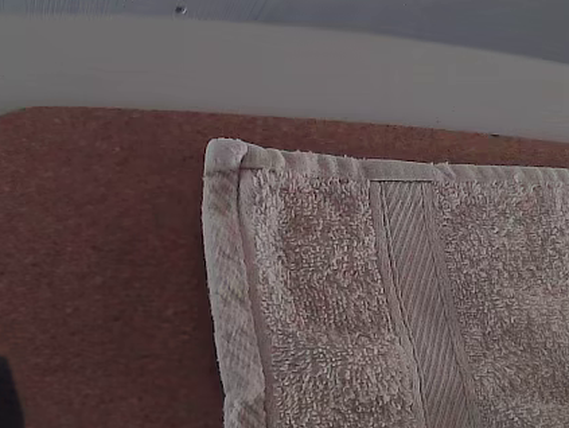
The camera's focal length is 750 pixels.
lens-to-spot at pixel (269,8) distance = 67 cm.
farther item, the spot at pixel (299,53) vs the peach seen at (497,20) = Not in this picture.
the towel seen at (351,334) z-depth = 24 cm.
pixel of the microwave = Microwave not found.
